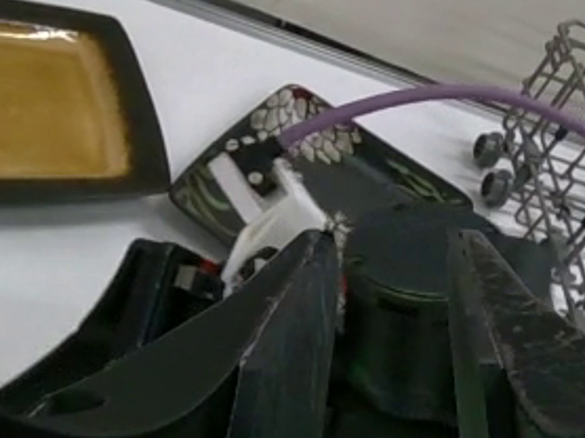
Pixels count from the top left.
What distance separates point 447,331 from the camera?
approx. 259 millimetres
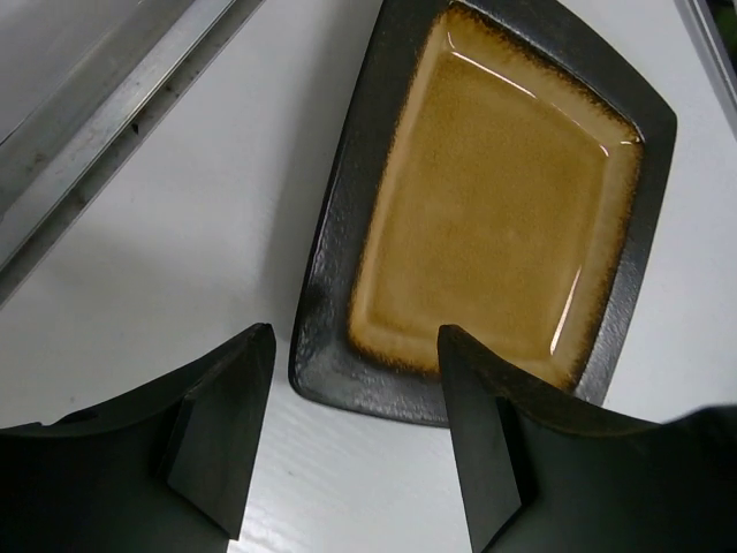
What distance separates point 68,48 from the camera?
approx. 140 millimetres
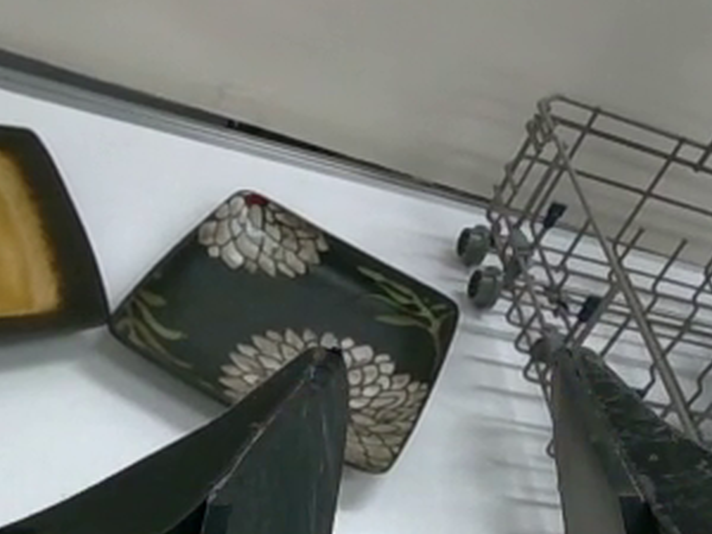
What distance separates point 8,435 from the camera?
approx. 508 millimetres
